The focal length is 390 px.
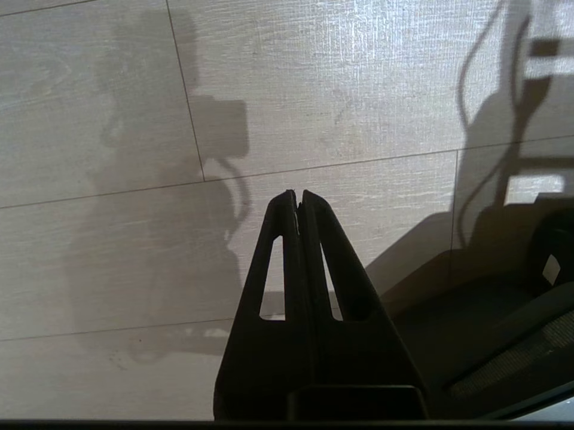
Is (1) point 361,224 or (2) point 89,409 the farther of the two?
(2) point 89,409

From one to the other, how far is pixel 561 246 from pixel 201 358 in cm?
46.5

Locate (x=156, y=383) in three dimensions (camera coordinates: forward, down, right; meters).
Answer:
(0.570, 0.253, -0.195)

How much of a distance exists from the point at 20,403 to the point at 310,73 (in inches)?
25.71

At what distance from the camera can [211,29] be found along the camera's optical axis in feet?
1.243

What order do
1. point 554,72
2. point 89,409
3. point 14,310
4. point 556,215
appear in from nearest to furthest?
1. point 554,72
2. point 556,215
3. point 14,310
4. point 89,409

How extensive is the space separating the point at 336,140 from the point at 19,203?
15.03 inches

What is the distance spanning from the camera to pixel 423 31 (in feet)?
1.271

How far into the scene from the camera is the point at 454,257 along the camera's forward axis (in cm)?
49.4

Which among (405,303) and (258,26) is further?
(405,303)

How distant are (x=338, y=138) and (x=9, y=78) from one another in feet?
1.161

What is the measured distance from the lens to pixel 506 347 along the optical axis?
30.5 centimetres

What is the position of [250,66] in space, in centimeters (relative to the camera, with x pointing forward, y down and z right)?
(39.4, -15.1, -3.7)

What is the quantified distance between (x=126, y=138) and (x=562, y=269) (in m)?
0.486

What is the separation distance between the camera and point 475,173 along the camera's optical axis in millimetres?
450

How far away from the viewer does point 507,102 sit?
1.374 ft

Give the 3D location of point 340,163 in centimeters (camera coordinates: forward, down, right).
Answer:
(43.9, -5.8, 6.0)

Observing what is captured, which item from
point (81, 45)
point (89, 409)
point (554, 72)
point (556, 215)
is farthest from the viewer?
point (89, 409)

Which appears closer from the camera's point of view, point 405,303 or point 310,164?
point 310,164

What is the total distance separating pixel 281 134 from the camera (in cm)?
42.4

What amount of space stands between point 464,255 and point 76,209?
0.478m

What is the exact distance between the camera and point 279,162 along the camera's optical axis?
1.433ft

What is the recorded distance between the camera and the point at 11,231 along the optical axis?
0.461 metres
